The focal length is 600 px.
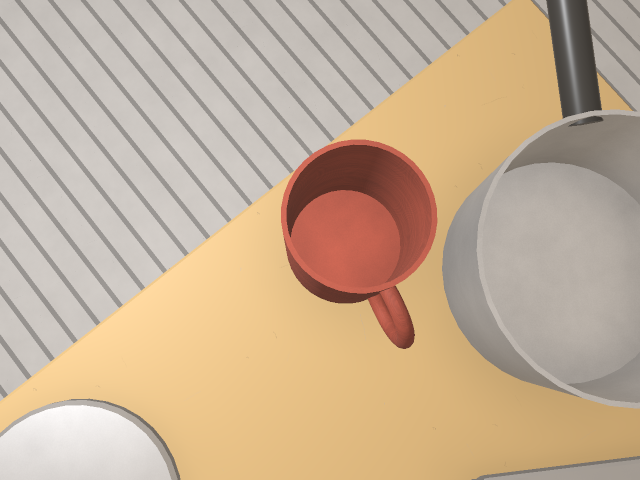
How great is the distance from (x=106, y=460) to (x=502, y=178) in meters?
0.334

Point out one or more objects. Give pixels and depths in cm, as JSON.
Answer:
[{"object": "mug", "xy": [360, 228], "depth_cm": 42.8}]

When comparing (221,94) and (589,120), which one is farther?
(221,94)

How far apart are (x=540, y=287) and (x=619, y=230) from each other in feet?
0.240

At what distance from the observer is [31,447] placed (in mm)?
389

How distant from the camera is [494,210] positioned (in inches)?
17.05

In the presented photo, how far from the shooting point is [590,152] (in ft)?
1.355

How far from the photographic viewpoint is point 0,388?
3.290 ft

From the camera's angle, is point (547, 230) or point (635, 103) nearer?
point (547, 230)

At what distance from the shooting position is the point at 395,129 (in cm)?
44.5

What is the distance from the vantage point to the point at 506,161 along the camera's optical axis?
0.344 m

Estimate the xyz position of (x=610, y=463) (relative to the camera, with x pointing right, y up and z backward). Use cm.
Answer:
(19.5, -15.0, -40.2)

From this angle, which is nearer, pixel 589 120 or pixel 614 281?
pixel 589 120

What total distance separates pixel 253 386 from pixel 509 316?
185 millimetres

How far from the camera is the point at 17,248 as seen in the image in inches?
40.94

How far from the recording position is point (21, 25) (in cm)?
110.3

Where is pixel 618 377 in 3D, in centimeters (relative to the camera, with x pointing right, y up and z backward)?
(20.0, -9.2, -40.2)

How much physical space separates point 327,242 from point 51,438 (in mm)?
224
